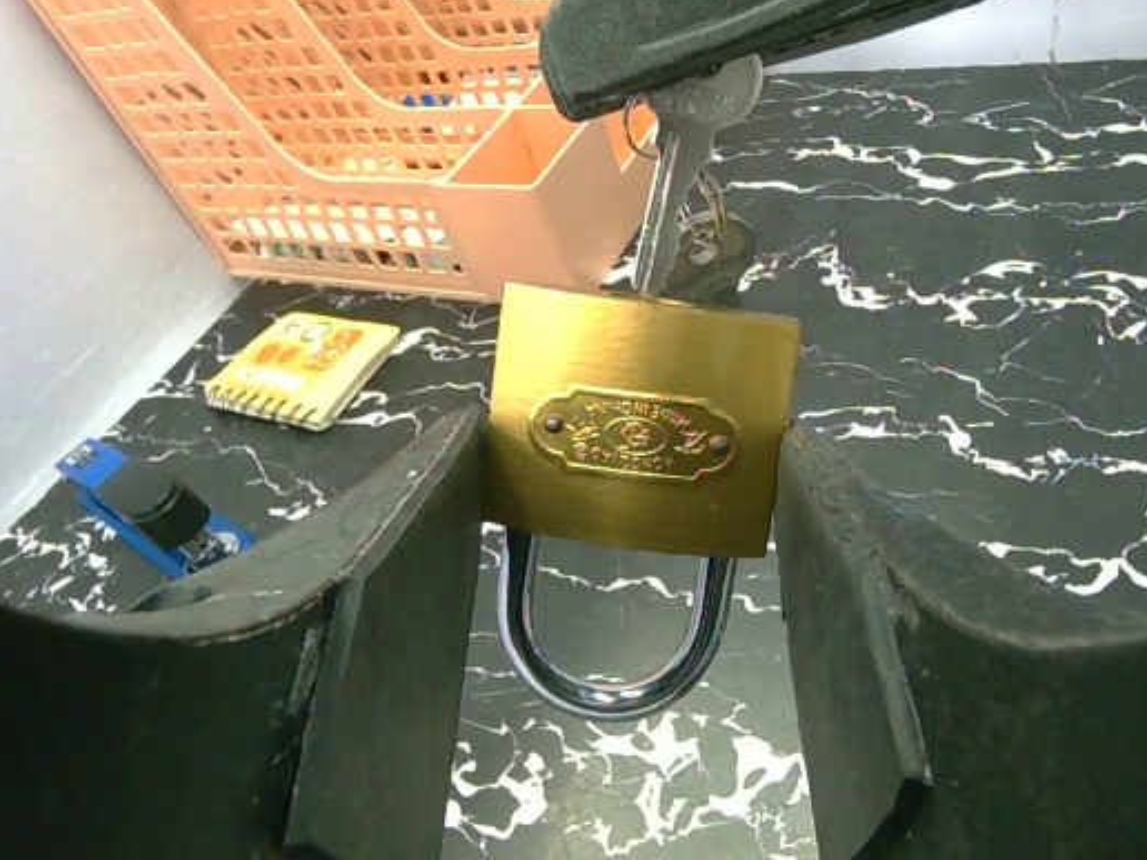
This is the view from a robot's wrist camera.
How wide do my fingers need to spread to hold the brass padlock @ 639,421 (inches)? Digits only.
1.8
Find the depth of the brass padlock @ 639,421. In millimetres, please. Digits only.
135
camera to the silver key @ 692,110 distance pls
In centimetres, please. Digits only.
13.5
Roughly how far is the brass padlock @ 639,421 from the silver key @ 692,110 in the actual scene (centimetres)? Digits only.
4.9
